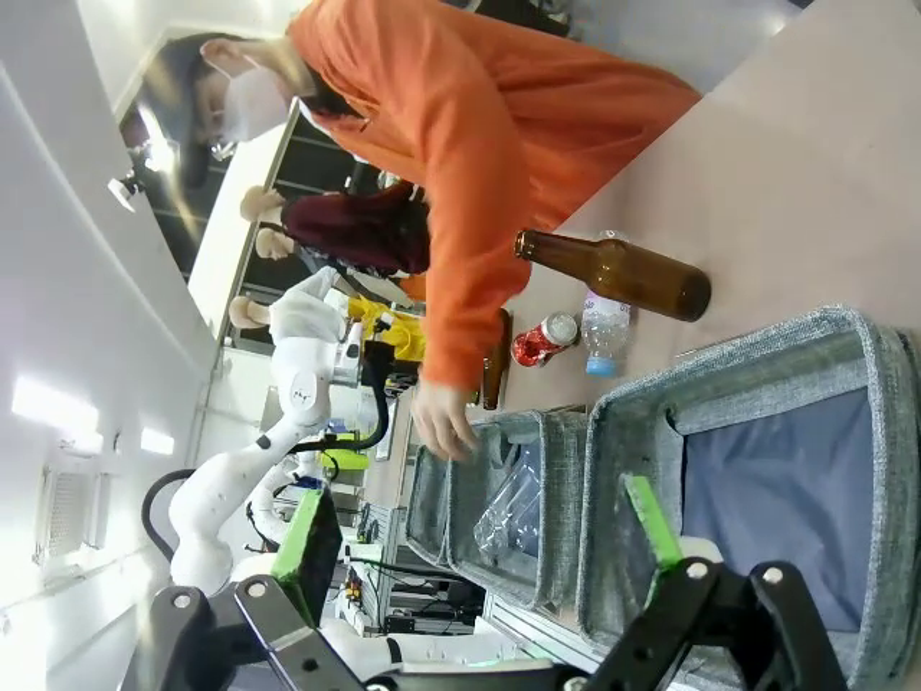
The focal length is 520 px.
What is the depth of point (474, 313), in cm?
56.4
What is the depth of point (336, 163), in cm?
431.3
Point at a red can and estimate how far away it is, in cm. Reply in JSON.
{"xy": [554, 334], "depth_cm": 69.1}
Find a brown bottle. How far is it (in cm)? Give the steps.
Pixel: (622, 272)
Edge pixels: (605, 297), (621, 240)
Apparent size = sqrt((621 - 605)**2 + (297 - 240)**2) = 59 px
Real size ~ 5.2 cm
Distance = focal length * real size / apparent size = 520 * 5.2 / 59 = 45.8 cm
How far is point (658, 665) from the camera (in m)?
0.070
